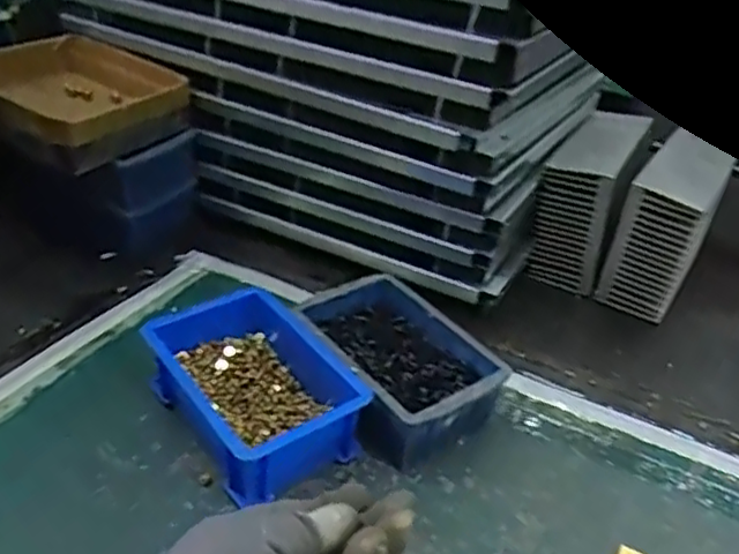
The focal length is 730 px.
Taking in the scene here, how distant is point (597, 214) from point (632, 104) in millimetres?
535

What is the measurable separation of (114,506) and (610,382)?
1.228 feet

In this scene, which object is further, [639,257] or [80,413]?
[639,257]

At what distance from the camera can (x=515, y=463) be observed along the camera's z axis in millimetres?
503

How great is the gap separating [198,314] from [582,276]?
1.147ft

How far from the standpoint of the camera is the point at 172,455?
18.99 inches

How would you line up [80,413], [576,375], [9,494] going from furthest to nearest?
[576,375]
[80,413]
[9,494]

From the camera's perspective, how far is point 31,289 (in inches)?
24.99

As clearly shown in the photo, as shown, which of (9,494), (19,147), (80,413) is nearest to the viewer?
(9,494)

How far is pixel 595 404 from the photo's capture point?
55.7 cm

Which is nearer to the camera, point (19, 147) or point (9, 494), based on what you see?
point (9, 494)

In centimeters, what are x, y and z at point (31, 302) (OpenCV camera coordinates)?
(-28.8, 2.2, 62.3)

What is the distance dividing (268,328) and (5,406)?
19.1 cm

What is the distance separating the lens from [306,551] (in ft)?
1.052

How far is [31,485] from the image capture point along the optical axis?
451mm

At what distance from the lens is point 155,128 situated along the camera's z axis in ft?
2.169

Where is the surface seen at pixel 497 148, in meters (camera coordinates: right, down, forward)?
(0.098, -0.099, 0.562)

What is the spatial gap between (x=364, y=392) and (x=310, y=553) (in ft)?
0.508

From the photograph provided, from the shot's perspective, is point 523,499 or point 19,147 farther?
point 19,147

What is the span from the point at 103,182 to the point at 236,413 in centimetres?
26.3

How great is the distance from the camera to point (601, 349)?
613mm

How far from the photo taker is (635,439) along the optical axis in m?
0.530

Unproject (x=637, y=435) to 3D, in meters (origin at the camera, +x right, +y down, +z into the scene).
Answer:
(0.195, 0.116, 0.533)
